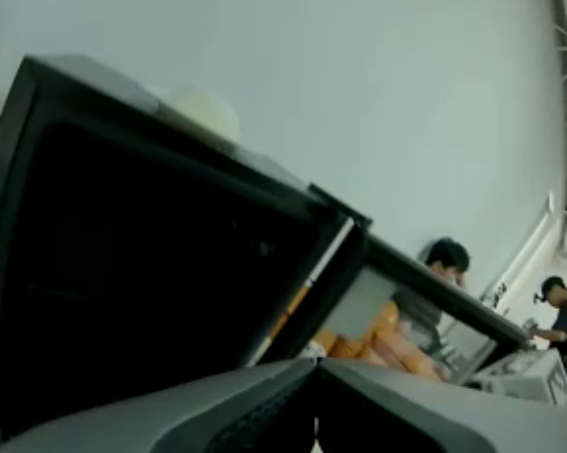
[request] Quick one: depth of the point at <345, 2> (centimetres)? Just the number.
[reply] 69.5
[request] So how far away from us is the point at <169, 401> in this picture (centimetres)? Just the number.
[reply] 7.5
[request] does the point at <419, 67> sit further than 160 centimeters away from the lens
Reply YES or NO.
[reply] NO
